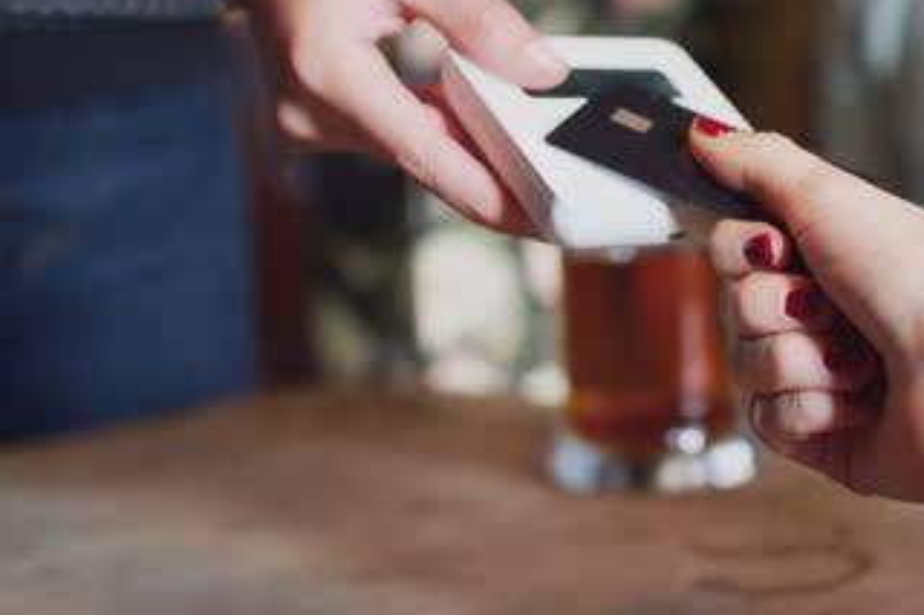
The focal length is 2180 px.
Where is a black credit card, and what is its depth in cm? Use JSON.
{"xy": [648, 145], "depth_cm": 64.3}
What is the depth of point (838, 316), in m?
0.615
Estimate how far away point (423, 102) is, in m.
0.715
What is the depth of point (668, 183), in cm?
62.9
